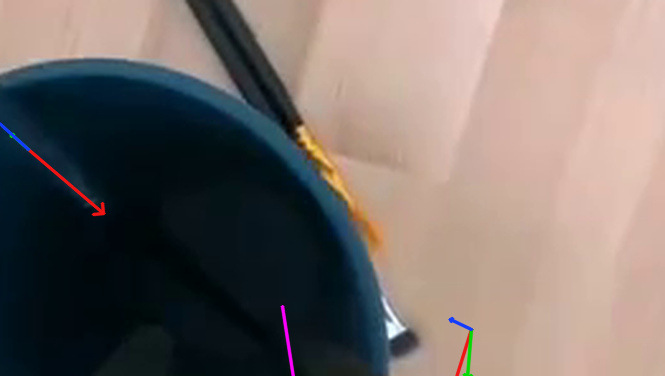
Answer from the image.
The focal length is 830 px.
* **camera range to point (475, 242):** 9.0 in
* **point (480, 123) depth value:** 9.0 in
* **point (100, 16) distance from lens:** 9.1 in
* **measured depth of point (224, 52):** 8.9 in
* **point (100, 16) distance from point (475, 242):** 4.8 in
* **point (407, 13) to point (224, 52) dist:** 1.9 in
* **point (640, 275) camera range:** 8.9 in
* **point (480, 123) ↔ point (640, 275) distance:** 2.2 in
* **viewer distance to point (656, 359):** 8.9 in
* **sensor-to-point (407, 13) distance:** 9.0 in
